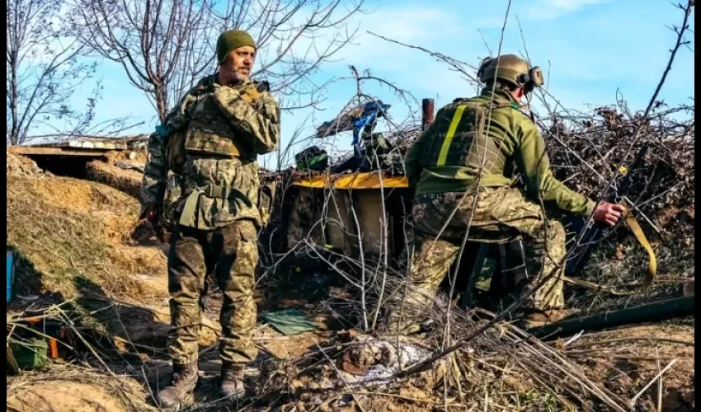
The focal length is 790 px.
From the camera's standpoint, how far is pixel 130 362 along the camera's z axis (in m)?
5.02

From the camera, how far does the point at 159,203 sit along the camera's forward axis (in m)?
4.60

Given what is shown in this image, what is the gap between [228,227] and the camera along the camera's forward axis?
4.39m

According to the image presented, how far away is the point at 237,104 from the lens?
14.1ft

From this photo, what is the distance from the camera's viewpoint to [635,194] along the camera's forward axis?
238 inches

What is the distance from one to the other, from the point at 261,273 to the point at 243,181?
301cm

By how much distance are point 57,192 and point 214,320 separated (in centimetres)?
382

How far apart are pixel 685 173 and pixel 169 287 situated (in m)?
3.84

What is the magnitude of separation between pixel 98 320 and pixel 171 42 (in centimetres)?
677

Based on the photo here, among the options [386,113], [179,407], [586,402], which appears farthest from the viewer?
[386,113]

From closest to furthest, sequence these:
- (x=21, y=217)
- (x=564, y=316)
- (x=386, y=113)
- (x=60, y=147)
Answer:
(x=564, y=316) → (x=386, y=113) → (x=21, y=217) → (x=60, y=147)

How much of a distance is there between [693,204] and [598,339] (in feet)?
6.88

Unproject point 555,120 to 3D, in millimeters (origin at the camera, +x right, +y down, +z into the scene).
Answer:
(1643, -684, 6324)

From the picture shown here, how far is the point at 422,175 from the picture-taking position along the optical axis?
5043 mm

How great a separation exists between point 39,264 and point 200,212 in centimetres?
298

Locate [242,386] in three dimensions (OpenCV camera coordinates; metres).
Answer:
(-0.59, 0.99, 4.31)

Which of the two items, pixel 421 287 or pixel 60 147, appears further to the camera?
pixel 60 147

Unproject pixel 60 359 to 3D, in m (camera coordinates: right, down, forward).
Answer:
(-1.71, 0.91, 4.65)

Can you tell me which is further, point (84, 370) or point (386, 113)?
point (386, 113)

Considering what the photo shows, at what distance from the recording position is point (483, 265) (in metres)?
5.58

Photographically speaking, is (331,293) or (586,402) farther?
(331,293)

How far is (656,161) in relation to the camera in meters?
5.89

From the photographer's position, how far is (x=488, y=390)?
3.50 metres
